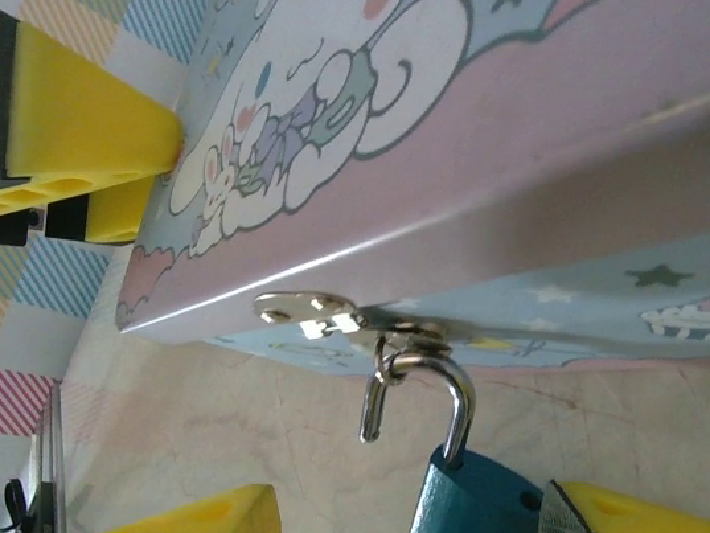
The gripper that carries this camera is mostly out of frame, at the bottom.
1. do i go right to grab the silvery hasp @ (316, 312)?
nope
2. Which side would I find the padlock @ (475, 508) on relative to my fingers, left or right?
right
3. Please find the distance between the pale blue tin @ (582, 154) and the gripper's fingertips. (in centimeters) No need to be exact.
7 cm
